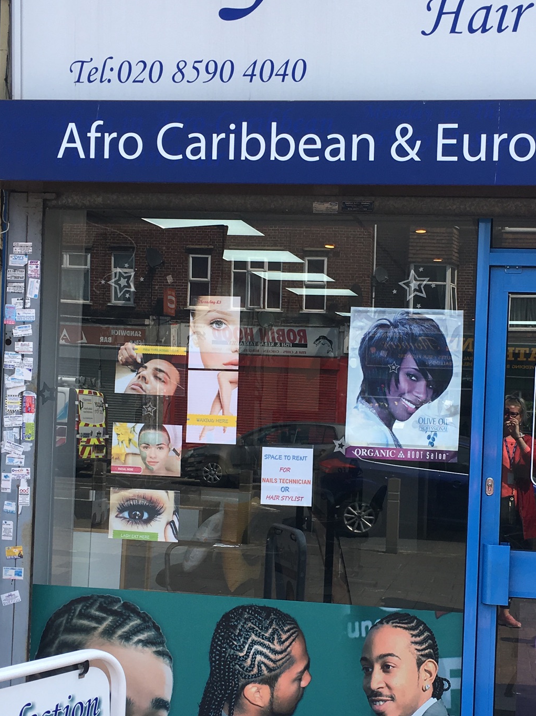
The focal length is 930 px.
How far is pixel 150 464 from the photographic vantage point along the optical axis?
15.6 ft

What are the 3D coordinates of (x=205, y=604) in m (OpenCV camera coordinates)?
(-0.30, 1.21, 4.55)

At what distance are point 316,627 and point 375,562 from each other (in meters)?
0.42

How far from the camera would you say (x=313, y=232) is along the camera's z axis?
456 centimetres

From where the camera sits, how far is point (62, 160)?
14.6ft

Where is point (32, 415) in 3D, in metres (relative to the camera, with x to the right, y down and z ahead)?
(-1.17, 0.29, 4.76)

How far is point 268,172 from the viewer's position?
4.22 meters

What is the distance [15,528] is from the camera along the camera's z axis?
185 inches

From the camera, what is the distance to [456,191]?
13.9 feet

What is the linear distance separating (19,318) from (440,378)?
2108 millimetres

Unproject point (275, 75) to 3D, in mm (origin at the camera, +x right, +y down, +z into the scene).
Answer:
(42, -1319, 4444)

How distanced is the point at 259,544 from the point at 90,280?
160 centimetres

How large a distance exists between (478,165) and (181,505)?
86.4 inches

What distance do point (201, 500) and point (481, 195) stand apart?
202 centimetres

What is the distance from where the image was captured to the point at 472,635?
4157 mm

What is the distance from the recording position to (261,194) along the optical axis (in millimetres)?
4516

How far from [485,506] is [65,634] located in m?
2.22

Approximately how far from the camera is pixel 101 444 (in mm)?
4818
